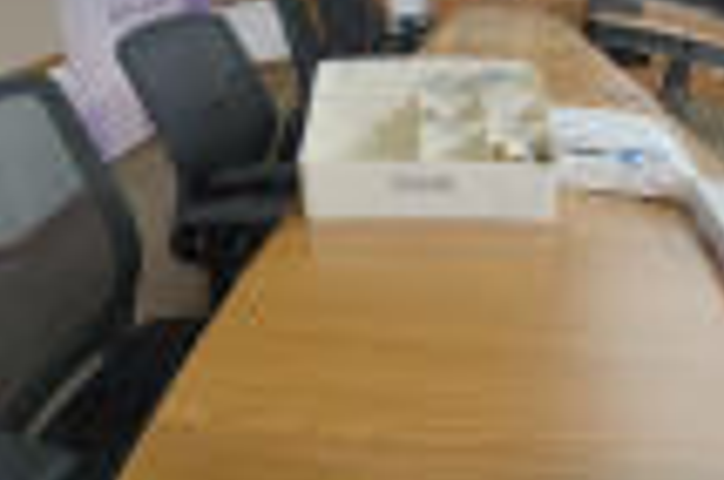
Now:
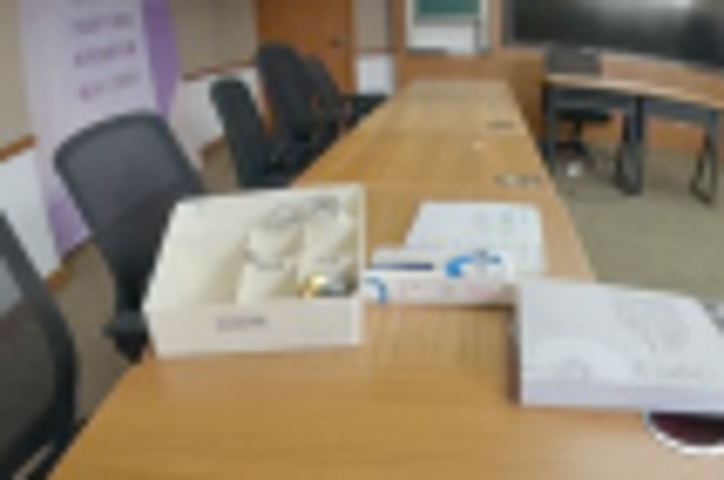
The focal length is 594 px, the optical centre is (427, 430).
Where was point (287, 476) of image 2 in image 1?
[532, 344]
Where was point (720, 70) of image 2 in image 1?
out of view
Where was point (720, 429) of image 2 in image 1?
out of view
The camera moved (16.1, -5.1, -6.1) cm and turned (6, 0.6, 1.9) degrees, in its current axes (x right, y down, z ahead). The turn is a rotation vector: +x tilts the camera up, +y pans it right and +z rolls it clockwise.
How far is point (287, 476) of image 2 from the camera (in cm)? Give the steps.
Same point in image 1: (532, 344)
Lens distortion: small
Without the rotation = (532, 344) rotated by (-6, -0.6, -1.9) degrees = (523, 404)
Parallax in x = 523 - 287 = 236 px
Pixels from centre = 523 - 427 = 96 px
Depth = (focal length · move right - pixels from centre · move ahead) / parallax = (594 · 16.1 - 96 · (-6.1)) / 236 = (9563.4 - (-585.6)) / 236 = 10149 / 236 = 43.0 cm
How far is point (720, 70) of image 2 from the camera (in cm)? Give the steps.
Same point in image 1: out of view, so can't triangulate
Estimated depth ≈ 433.1 cm
